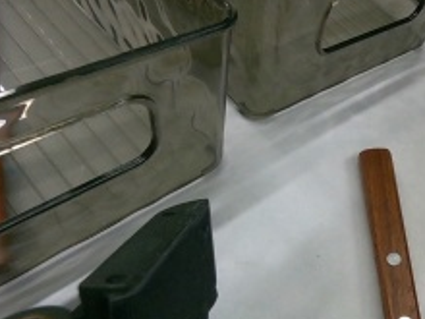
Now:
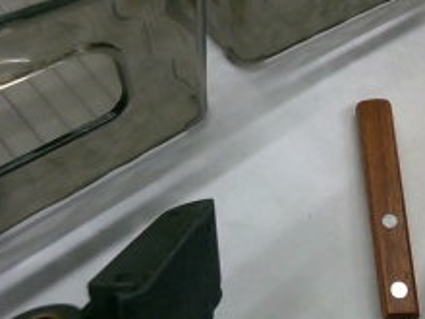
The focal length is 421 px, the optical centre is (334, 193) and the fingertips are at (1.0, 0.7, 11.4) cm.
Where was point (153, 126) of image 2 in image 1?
[173, 172]
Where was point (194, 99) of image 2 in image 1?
[210, 149]
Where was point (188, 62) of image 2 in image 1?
[207, 115]
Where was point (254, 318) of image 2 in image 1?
out of view
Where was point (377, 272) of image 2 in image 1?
[383, 308]
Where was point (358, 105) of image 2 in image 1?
[361, 153]
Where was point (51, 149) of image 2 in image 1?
[81, 192]
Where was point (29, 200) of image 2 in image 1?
[57, 239]
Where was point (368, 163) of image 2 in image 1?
[371, 206]
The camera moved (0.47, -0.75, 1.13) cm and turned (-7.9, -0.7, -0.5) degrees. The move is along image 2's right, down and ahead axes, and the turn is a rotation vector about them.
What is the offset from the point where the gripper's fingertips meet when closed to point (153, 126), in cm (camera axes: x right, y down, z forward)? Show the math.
In image 1: (173, 172)
Lens distortion: small
With the camera's turn undone = (173, 172) rotated by (7.9, 0.7, 0.5) degrees = (177, 112)
Shift in x = 177 - 153 = 24 px
Pixels from centre = 177 - 334 = -157 px
Depth = (focal length × move right - pixels from centre × move ahead) / shift = (421 × 0.47 - (-157) × 1.13) / 24 = (197.87 - (-177.41)) / 24 = 375.28 / 24 = 15.6 cm
Right of the camera = (x - centre x) × depth / focal length = (153 - 334) × 15.6 / 421 = -6.7 cm
Down from the camera = (y - centre y) × depth / focal length = (126 - 193) × 15.6 / 421 = -2.5 cm
From the fingertips = (right, down, depth) - fingertips = (-6.7, -2.5, 15.6) - (1.0, 0.7, 11.4) = (-7.7, -3.2, 4.2) cm
Between the fingers? no
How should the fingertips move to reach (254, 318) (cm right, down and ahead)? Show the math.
In image 1: out of view, so can't triangulate
Estimated depth ≈ 14.7 cm
Right of the camera = (x - centre x) × depth / focal length = (254 - 334) × 14.7 / 421 = -2.8 cm
Down from the camera = (y - centre y) × depth / focal length = (318 - 193) × 14.7 / 421 = 4.4 cm
From the fingertips = (right, down, depth) - fingertips = (-2.8, 4.4, 14.7) - (1.0, 0.7, 11.4) = (-3.8, 3.7, 3.3) cm
Between the fingers? no
